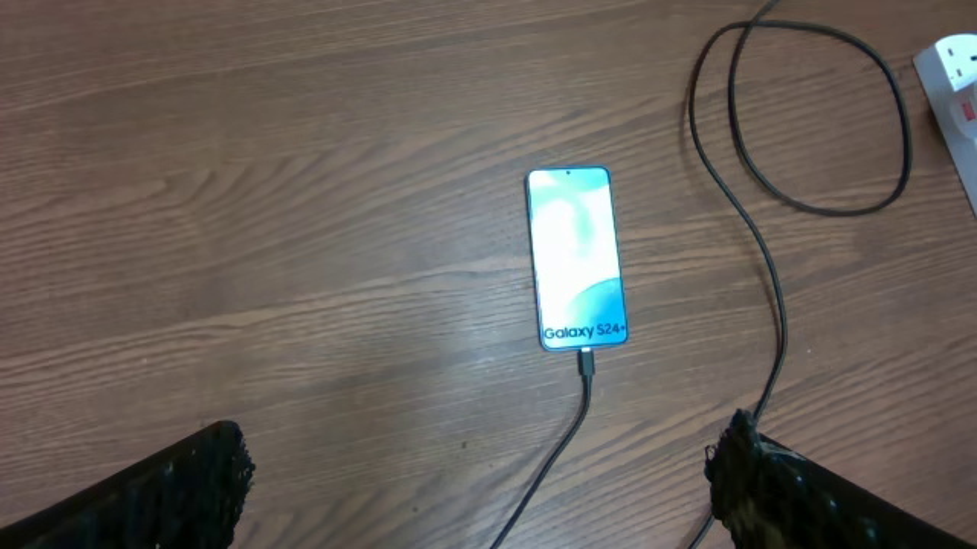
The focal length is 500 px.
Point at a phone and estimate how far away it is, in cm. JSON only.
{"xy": [568, 191], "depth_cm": 43.5}
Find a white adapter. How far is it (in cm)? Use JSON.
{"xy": [948, 61], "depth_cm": 47.8}
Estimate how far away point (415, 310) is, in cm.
41.3
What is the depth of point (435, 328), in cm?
41.2
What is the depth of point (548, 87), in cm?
45.7
